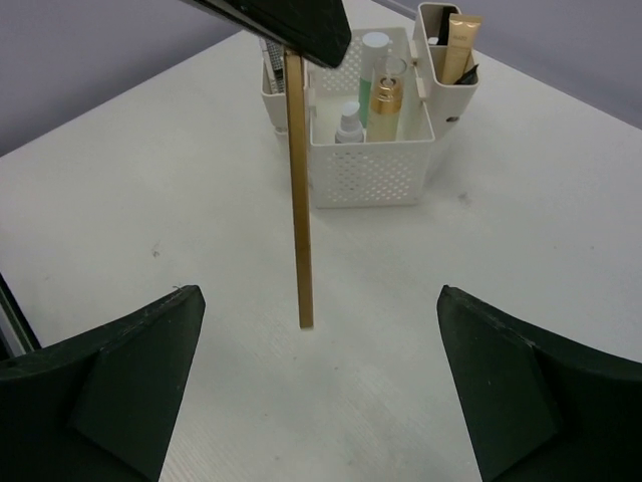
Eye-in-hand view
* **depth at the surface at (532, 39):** 22.9in.
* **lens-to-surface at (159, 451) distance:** 4.4in.
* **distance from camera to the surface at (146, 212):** 18.4in.
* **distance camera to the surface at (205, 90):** 23.1in.
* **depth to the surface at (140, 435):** 3.9in.
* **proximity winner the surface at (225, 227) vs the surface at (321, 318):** The surface at (321, 318).
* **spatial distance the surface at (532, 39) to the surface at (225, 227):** 20.8in.
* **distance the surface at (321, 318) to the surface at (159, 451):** 11.0in.
